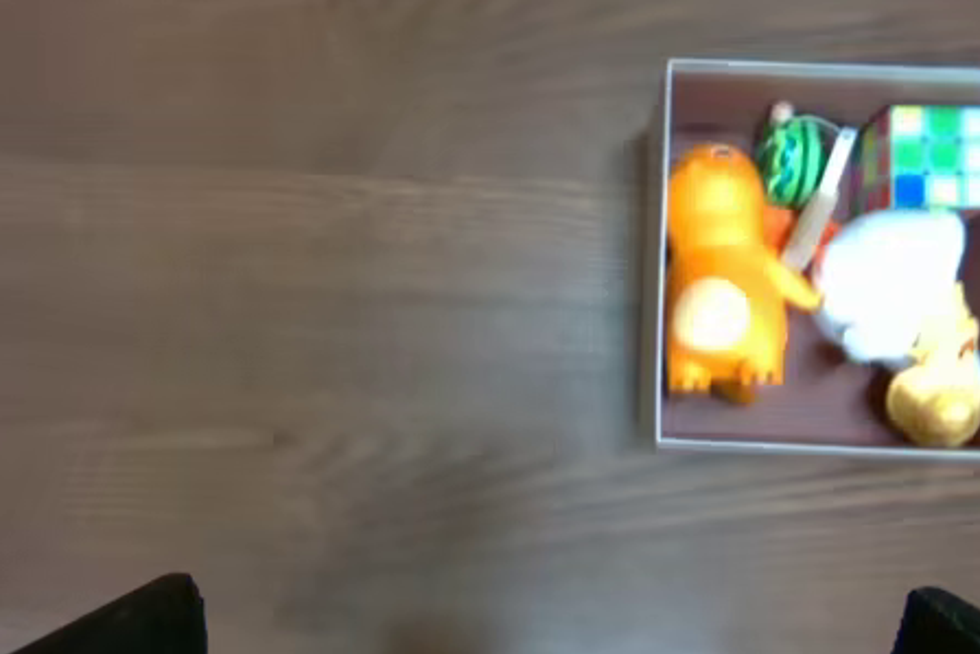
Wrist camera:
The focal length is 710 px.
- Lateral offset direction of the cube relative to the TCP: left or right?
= right
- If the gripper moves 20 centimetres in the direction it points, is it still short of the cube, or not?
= yes
